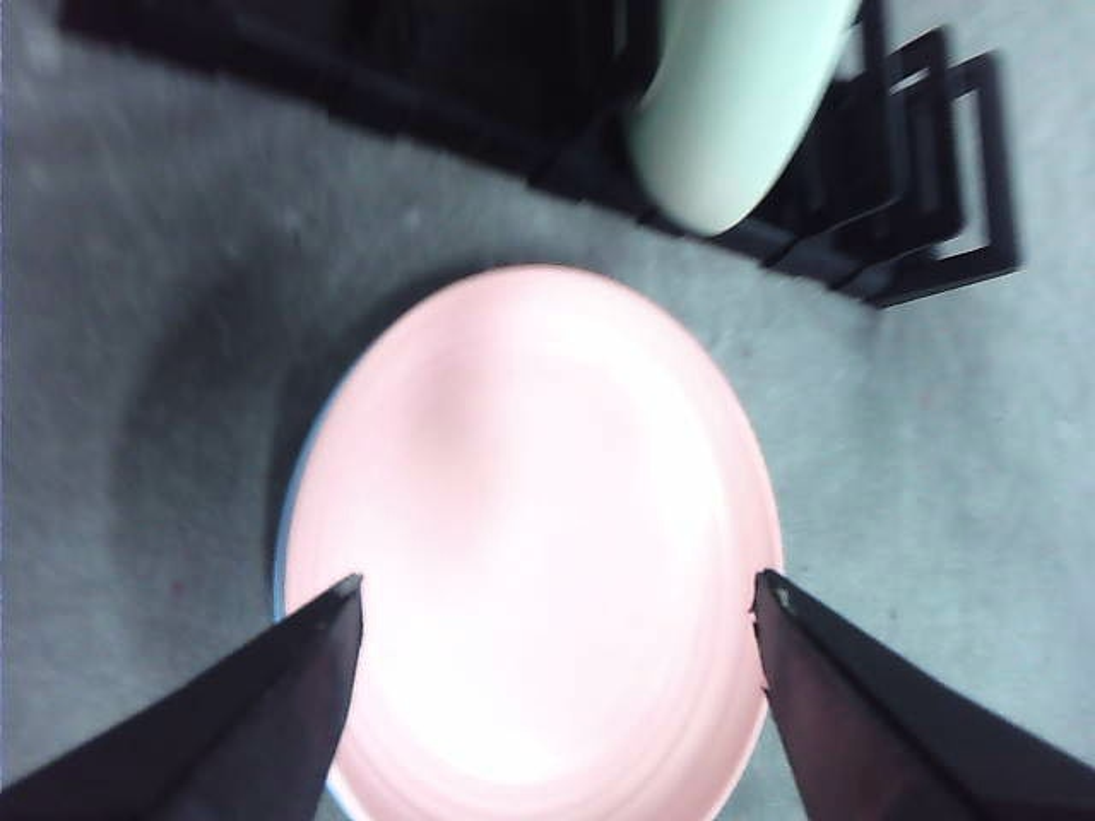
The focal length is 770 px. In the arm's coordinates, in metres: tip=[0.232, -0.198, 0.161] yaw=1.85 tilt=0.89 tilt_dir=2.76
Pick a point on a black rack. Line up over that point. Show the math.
Black rack: pixel (522, 86)
Spot straight below the gripper: (280, 625)
Offset right in the image ≈ 0.063 m
Offset up in the image ≈ 0.201 m
Image right, in the arm's axes = (cos(yaw), sin(yaw)) = (cos(1.85), sin(1.85)) = (-0.276, 0.961)
Image up, in the arm's axes = (-sin(yaw), cos(yaw)) = (-0.961, -0.276)
Move = offset right · image right + offset up · image up = 0.063 · (-0.276, 0.961) + 0.201 · (-0.961, -0.276) = (-0.211, 0.005) m
New position = tip + move = (0.232, -0.198) + (-0.211, 0.005) = (0.021, -0.193) m
Length of the move = √((-0.211)² + 0.005²) = 0.211 m
Lined up before the move (within 0.02 m)? 0.211 ≥ 0.02, so no
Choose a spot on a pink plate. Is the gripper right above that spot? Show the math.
Pink plate: pixel (534, 469)
Spot straight below the gripper: (280, 625)
Offset right in the image ≈ 0.082 m
Offset up in the image ≈ 0.055 m
Image right, in the arm's axes = (cos(yaw), sin(yaw)) = (cos(1.85), sin(1.85)) = (-0.276, 0.961)
Image up, in the arm's axes = (-sin(yaw), cos(yaw)) = (-0.961, -0.276)
Move = offset right · image right + offset up · image up = 0.082 · (-0.276, 0.961) + 0.055 · (-0.961, -0.276) = (-0.075, 0.064) m
New position = tip + move = (0.232, -0.198) + (-0.075, 0.064) = (0.157, -0.134) m
Length of the move = √((-0.075)² + 0.064²) = 0.099 m
Lined up (within 0.02 m)? 0.099 ≥ 0.02, so no
